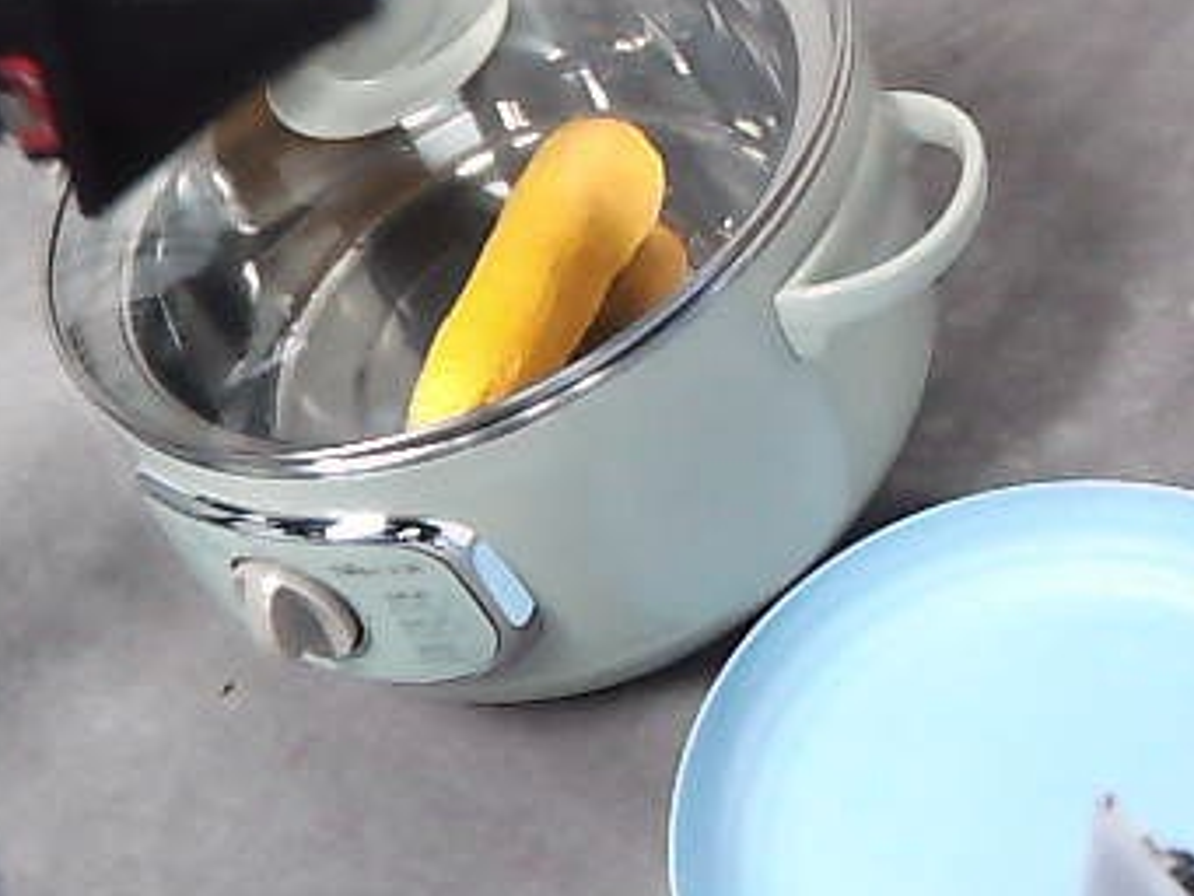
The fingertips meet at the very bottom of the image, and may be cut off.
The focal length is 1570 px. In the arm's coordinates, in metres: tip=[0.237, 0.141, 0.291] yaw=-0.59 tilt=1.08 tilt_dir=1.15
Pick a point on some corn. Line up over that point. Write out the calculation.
Corn: at (533, 264)
Where the gripper would land: below the image
Gap right in the image ~ -0.063 m
Gap up in the image ~ 0.306 m
Image right, in the arm's axes = (cos(yaw), sin(yaw)) = (cos(-0.59), sin(-0.59)) = (0.831, -0.556)
Image up, in the arm's axes = (-sin(yaw), cos(yaw)) = (0.556, 0.831)
Move = gap right * image right + gap up * image up = -0.063 * (0.831, -0.556) + 0.306 * (0.556, 0.831) = (0.118, 0.289) m
Target = tip + move = (0.237, 0.141) + (0.118, 0.289) = (0.355, 0.430) m
Distance to move = sqrt(0.118**2 + 0.289**2) = 0.312 m
Lined up before moving (within 0.02 m)? 0.312 >= 0.02, so no
